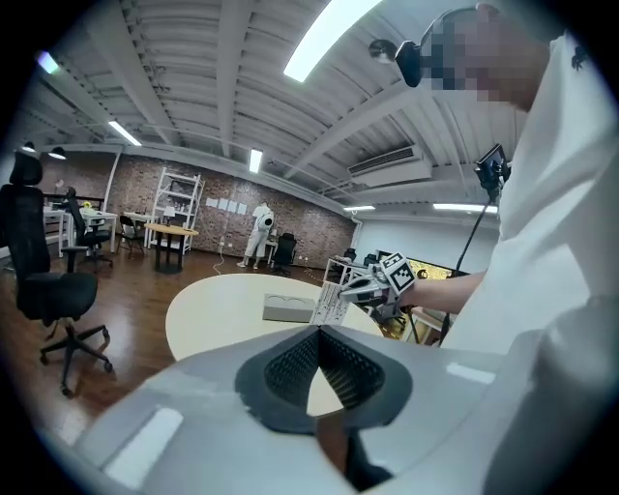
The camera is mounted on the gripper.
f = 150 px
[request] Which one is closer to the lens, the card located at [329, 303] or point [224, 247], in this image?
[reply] card located at [329, 303]
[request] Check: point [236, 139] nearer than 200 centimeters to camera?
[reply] No
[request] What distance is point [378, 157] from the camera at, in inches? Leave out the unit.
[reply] 79.0
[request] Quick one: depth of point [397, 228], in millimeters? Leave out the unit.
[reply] 4234
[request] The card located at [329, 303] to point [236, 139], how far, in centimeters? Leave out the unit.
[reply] 386.2
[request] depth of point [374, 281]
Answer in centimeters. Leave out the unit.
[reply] 36.7
